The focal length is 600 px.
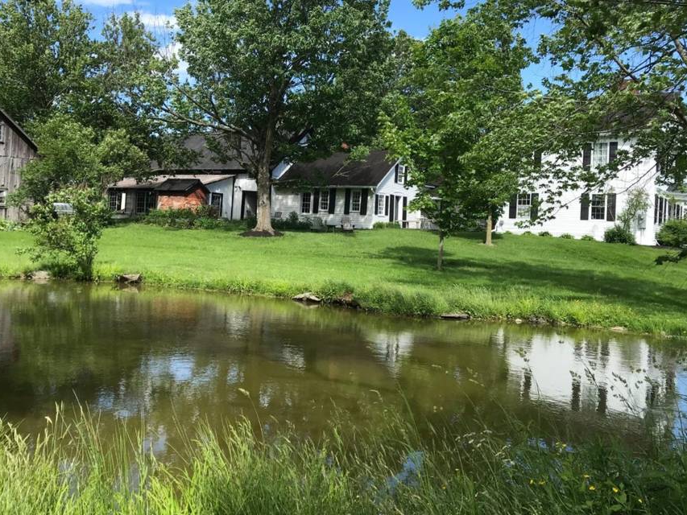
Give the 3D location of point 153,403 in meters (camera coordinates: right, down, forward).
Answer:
(-2.26, 1.73, 7.15)

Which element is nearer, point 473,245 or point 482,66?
point 482,66

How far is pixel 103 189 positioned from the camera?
37834 mm

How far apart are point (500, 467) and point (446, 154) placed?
17240 mm

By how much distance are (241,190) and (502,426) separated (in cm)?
3953

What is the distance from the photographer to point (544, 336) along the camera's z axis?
12675mm

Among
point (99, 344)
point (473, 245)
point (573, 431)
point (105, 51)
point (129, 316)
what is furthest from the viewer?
point (105, 51)

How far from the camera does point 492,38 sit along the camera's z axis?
14791 mm

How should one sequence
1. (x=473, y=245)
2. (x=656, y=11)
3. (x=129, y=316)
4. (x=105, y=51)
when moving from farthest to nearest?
1. (x=105, y=51)
2. (x=473, y=245)
3. (x=129, y=316)
4. (x=656, y=11)

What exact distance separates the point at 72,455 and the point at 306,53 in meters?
28.2

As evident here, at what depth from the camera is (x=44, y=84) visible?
40206 mm

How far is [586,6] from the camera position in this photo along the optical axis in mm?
4298

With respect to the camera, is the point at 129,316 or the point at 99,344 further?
the point at 129,316

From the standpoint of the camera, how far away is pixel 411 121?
23.0 meters

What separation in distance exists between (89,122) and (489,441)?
38121mm

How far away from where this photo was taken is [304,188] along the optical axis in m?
38.2

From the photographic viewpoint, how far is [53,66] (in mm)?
39613

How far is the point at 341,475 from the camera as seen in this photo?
4082 mm

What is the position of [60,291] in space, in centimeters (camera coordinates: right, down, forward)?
(-751, 91, 1595)

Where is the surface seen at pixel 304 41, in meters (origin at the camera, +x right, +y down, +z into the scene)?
(-1.87, -10.49, 29.22)

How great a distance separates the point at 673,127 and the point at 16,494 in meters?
7.77

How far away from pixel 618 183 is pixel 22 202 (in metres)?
32.1

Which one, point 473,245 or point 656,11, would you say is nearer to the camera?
point 656,11
